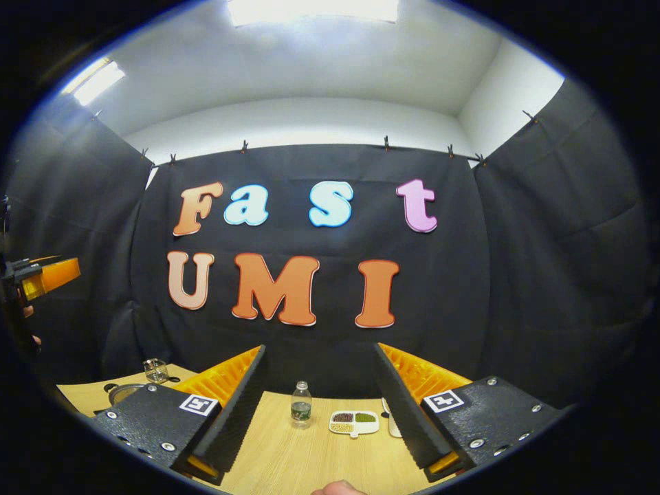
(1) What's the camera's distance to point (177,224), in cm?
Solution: Estimated at 84.8 cm.
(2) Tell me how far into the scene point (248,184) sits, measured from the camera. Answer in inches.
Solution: 33.9 in from the camera.
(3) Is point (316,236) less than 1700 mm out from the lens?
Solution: Yes.
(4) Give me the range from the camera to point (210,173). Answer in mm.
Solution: It's roughly 891 mm from the lens.
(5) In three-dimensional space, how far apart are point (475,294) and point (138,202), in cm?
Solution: They're about 163.2 cm apart.
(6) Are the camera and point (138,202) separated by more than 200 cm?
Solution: No.
